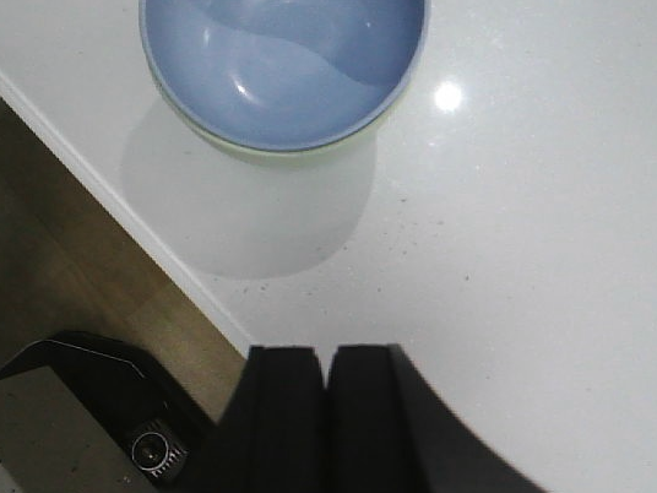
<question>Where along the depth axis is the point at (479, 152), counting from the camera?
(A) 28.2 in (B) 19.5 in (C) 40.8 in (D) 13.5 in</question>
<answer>D</answer>
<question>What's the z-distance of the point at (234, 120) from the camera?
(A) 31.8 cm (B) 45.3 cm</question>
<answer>A</answer>
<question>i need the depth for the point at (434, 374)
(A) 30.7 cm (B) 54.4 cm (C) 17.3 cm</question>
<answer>A</answer>
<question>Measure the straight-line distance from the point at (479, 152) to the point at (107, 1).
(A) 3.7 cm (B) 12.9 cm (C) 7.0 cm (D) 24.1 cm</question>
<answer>D</answer>
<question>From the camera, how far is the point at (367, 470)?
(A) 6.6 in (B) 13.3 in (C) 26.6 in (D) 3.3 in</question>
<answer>D</answer>
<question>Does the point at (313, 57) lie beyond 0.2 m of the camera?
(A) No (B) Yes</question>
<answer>B</answer>
